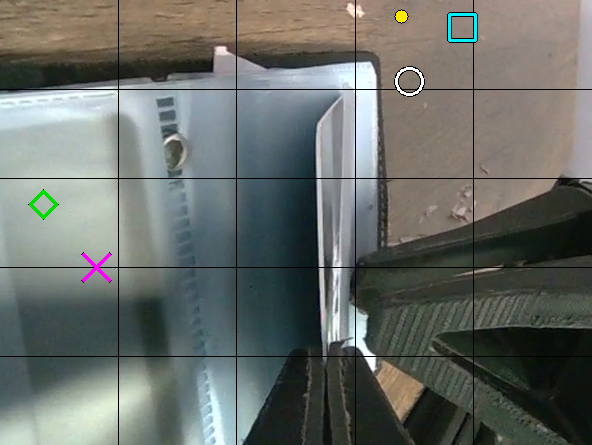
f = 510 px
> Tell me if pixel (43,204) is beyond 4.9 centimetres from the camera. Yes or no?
Yes.
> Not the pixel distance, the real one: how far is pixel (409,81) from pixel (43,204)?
14.0 centimetres.
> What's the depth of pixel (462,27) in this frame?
21.6 centimetres.
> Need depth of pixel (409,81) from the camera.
17.6 centimetres.
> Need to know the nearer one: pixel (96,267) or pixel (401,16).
Pixel (96,267).
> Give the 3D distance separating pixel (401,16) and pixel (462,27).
6.5 centimetres.
